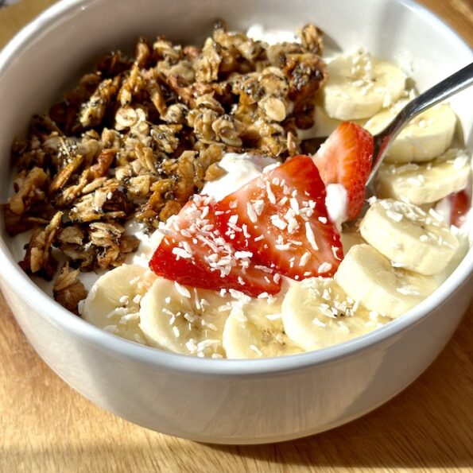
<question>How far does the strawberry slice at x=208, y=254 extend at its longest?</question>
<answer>Judging from the image, the strawberry slice at x=208, y=254 is about 36mm long.</answer>
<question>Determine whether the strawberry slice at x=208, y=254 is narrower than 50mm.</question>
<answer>Yep</answer>
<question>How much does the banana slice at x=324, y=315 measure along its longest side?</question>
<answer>The estimated length of the banana slice at x=324, y=315 is 29mm.</answer>
